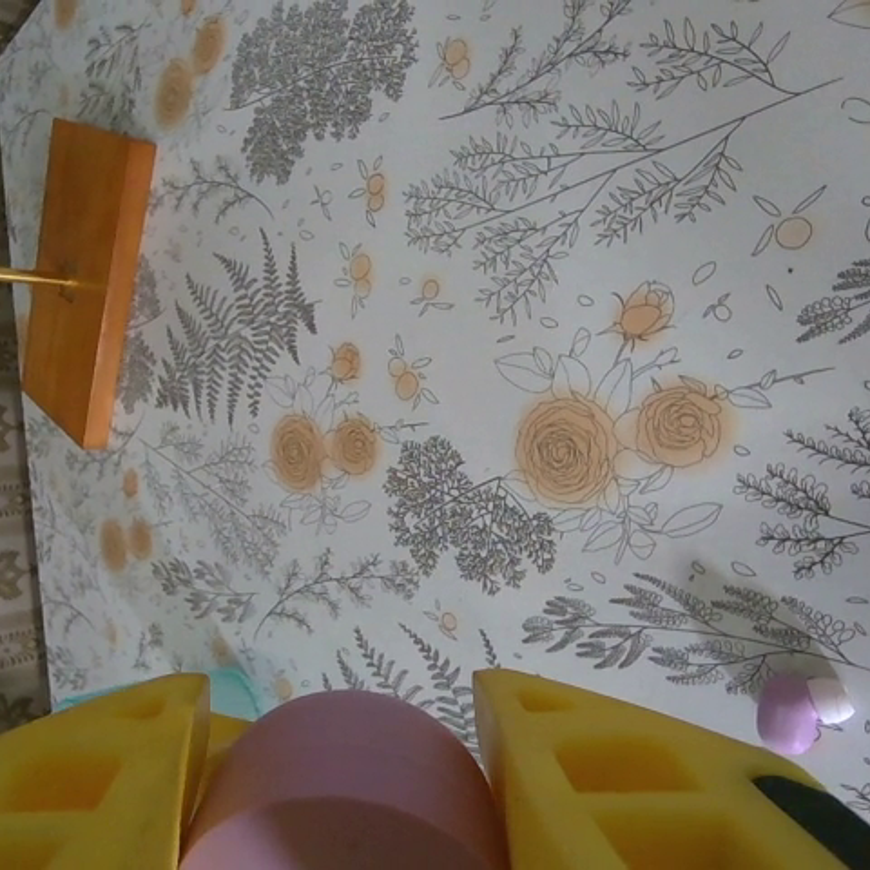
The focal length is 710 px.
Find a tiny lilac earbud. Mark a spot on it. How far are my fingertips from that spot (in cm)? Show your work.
Where the fingertips would meet: at (340, 704), depth ~ 9.3 cm
Tiny lilac earbud: at (794, 702), depth ~ 20.0 cm
Ahead = object depth - fingertip depth = 20.0 - 9.3 = 10.7 cm
Right of the fingertips ~ 13.1 cm
Down from the fingertips ~ 4.1 cm
Straight-line distance = sqrt(ahead**2 + right**2 + down**2) = sqrt(10.7**2 + 13.1**2 + 4.1**2) = 17.4 cm
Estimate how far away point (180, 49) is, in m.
0.423
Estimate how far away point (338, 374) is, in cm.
34.0
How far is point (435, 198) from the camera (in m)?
0.294
